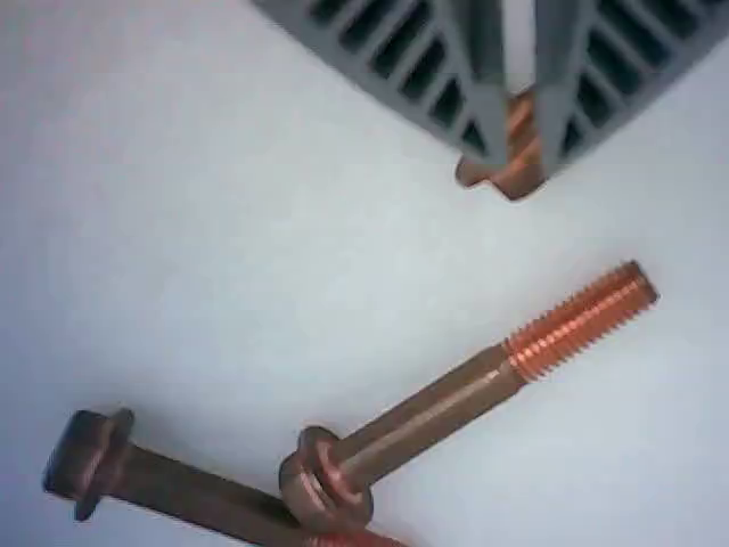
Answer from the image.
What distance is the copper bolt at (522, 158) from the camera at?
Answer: 4.8 cm
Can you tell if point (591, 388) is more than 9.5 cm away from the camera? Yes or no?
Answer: no
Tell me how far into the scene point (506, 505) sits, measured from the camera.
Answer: 6.4 cm
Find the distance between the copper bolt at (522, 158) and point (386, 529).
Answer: 4.6 cm
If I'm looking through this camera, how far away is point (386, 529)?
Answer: 6.3 cm
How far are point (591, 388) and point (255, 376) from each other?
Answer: 3.8 cm
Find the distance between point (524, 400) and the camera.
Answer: 6.0 cm
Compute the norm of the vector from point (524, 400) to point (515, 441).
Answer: 0.6 cm
